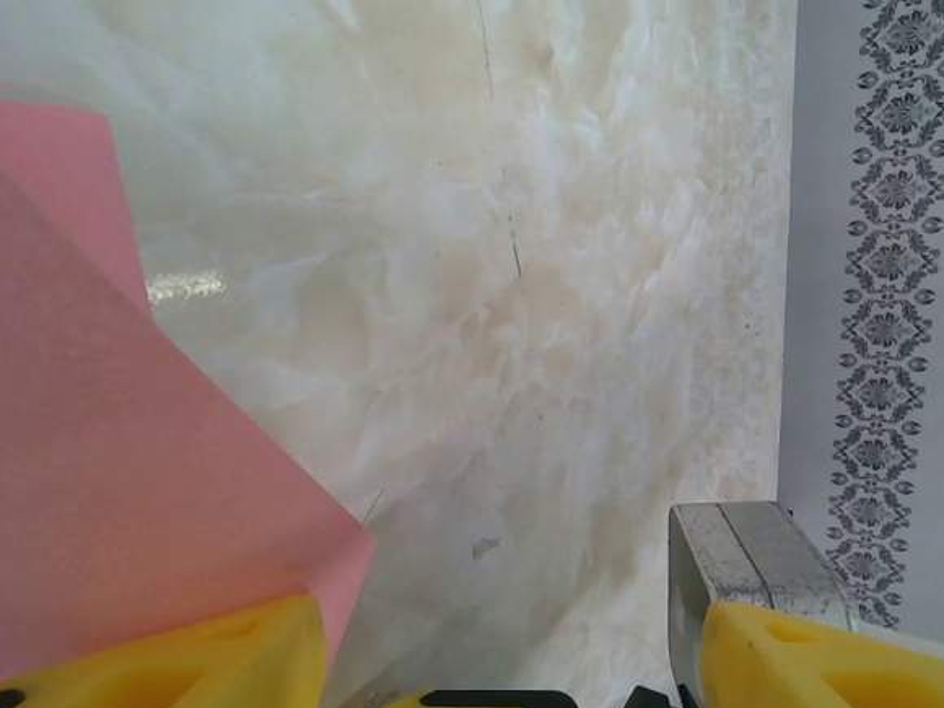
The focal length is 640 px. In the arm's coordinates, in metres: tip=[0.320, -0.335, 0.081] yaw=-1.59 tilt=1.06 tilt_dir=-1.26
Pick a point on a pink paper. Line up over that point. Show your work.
Pink paper: at (157, 513)
Going straight down, the gripper lands at: (250, 543)
Offset right in the picture ≈ -0.018 m
Offset up in the picture ≈ 0.012 m
Picture right, in the arm's axes = (cos(yaw), sin(yaw)) = (cos(-1.59), sin(-1.59)) = (-0.019, -1.000)
Picture up, in the arm's axes = (-sin(yaw), cos(yaw)) = (1.000, -0.019)
Move = offset right × picture right + offset up × picture up = -0.018 × (-0.019, -1.000) + 0.012 × (1.000, -0.019) = (0.012, 0.018) m
Target = tip + move = (0.320, -0.335) + (0.012, 0.018) = (0.332, -0.317) m
Distance to move = √(0.012² + 0.018²) = 0.022 m
Already lined up (within 0.02 m)? 0.022 ≥ 0.02, so no
